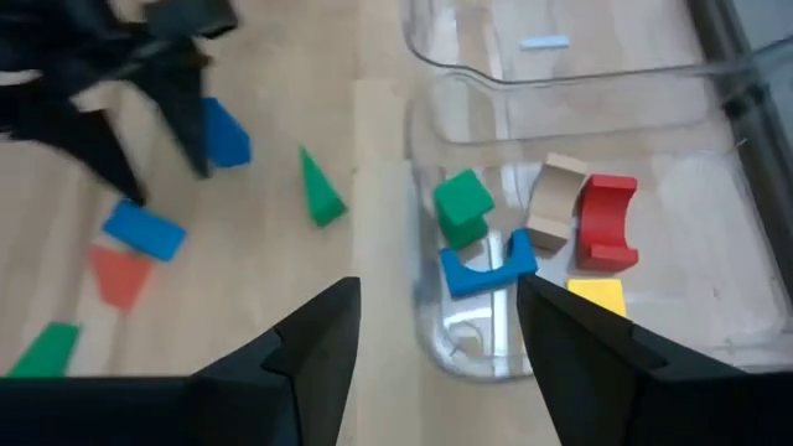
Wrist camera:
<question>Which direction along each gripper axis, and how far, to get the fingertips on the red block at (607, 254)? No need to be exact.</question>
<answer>right: 12cm, down: 5cm, forward: 14cm</answer>
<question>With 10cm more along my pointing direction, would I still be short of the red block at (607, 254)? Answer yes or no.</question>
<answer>yes</answer>
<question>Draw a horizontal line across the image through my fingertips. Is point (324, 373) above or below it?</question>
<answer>below</answer>
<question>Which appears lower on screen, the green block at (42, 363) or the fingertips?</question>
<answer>the green block at (42, 363)</answer>
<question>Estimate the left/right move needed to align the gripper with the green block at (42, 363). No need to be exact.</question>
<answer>left: 28cm</answer>
